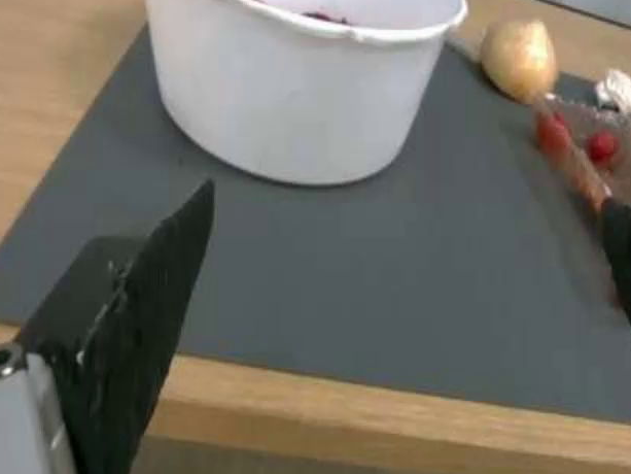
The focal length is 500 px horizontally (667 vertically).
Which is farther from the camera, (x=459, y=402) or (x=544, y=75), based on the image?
(x=544, y=75)

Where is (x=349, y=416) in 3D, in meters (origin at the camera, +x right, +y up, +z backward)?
(0.016, -0.061, -0.231)

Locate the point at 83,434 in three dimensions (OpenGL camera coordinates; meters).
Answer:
(-0.035, -0.022, -0.080)

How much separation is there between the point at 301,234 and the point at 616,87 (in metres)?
0.405

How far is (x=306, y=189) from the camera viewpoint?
32.5 centimetres

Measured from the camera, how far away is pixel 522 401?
24.9 cm

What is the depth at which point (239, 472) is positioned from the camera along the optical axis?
104.9cm

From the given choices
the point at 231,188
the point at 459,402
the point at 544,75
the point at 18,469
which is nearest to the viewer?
the point at 18,469

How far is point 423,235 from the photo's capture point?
31.8 cm

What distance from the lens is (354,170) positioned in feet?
1.066

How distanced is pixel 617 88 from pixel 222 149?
428 millimetres

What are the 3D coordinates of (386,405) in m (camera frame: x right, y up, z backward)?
(0.034, -0.059, -0.238)

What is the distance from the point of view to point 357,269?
288 millimetres

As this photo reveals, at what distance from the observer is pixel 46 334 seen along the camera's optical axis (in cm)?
8.3

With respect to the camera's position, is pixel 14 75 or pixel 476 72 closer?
pixel 14 75

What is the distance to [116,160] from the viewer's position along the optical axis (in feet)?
1.014

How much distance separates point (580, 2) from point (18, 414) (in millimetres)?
3553

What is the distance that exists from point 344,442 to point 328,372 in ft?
0.082

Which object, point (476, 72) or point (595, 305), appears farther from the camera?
point (476, 72)

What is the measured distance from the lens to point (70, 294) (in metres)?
0.090

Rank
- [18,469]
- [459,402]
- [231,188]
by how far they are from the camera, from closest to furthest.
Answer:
[18,469] → [459,402] → [231,188]

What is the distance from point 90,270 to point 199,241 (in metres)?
0.032

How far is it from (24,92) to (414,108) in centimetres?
25.4
